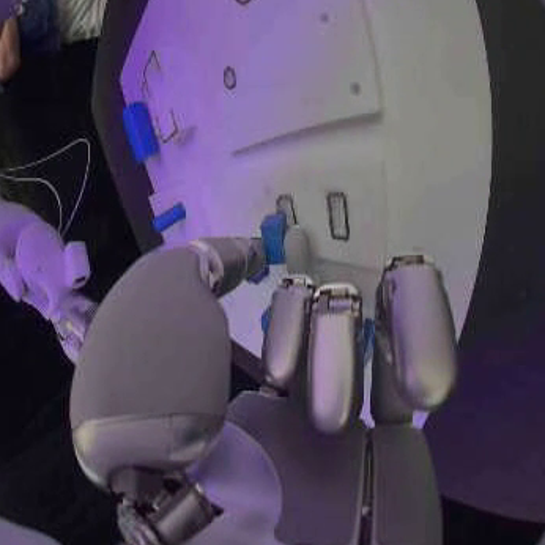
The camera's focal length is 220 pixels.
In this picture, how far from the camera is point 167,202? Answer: 25.8 cm
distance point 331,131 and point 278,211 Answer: 5.7 cm
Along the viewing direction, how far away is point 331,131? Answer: 10.3 cm
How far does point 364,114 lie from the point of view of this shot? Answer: 8.4 cm
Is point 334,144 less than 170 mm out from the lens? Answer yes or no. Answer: yes
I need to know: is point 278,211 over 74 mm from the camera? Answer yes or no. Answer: yes
